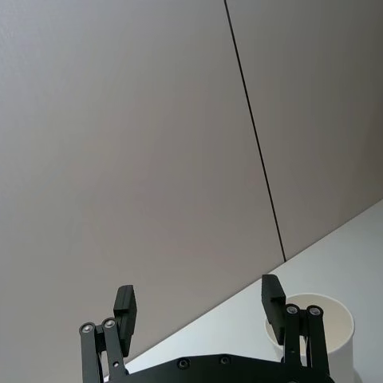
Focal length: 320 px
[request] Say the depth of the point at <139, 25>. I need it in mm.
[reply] roughly 456 mm
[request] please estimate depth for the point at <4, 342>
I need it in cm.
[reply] roughly 43.8 cm
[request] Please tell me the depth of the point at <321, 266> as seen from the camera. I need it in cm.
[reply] roughly 61.5 cm
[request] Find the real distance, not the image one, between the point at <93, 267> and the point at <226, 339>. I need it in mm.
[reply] roughly 246 mm
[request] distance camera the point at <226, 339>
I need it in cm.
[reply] roughly 51.2 cm
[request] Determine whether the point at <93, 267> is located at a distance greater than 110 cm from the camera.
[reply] no
